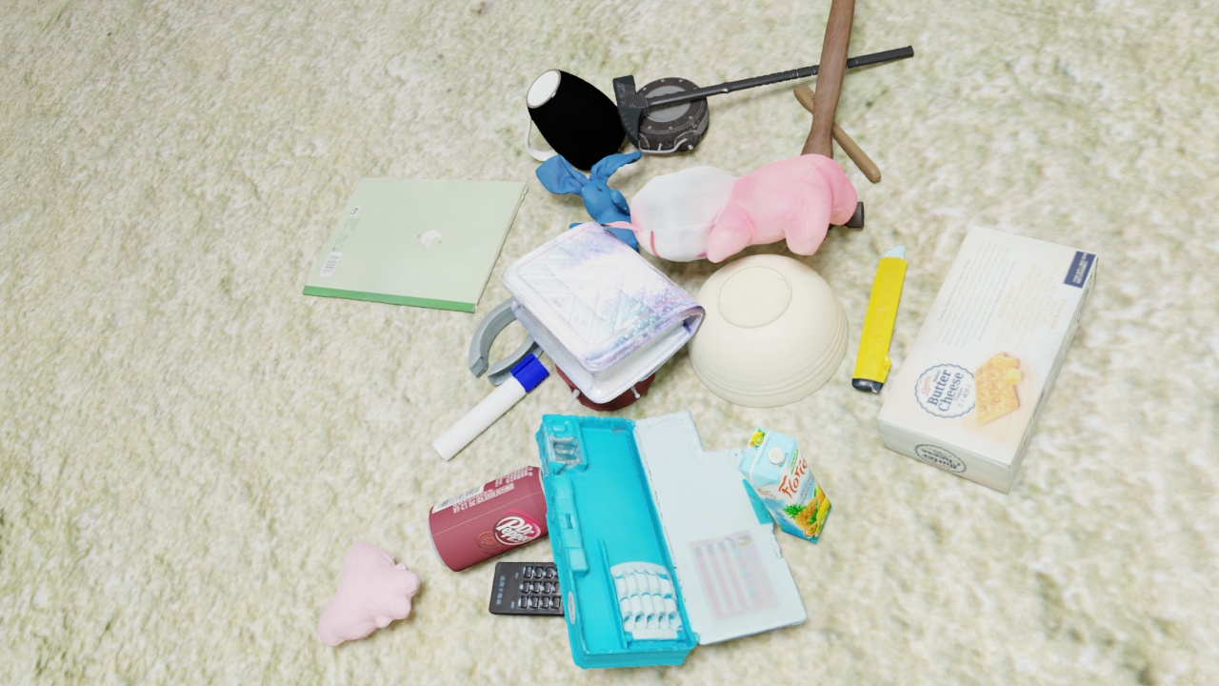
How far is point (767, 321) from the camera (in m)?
0.759
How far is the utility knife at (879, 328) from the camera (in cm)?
79.0
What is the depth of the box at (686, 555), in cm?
72.7
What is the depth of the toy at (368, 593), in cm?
78.6
